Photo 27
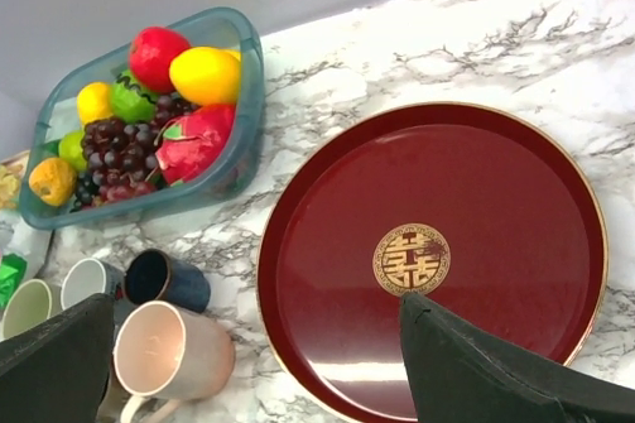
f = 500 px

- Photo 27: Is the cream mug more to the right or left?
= left
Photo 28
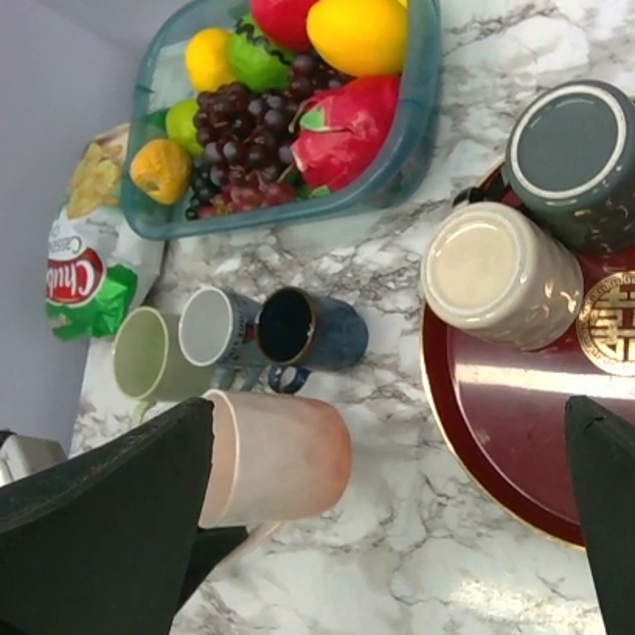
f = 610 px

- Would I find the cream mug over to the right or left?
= right
